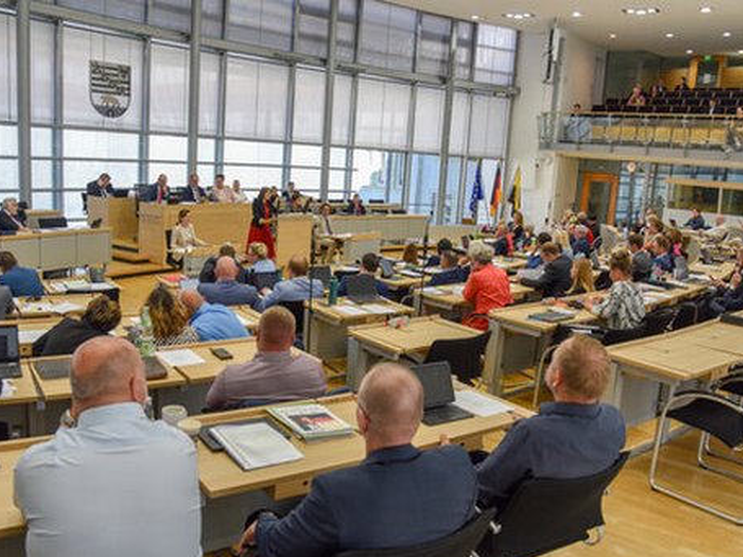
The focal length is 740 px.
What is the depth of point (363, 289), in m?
7.270
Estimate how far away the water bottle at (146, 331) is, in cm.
482.0
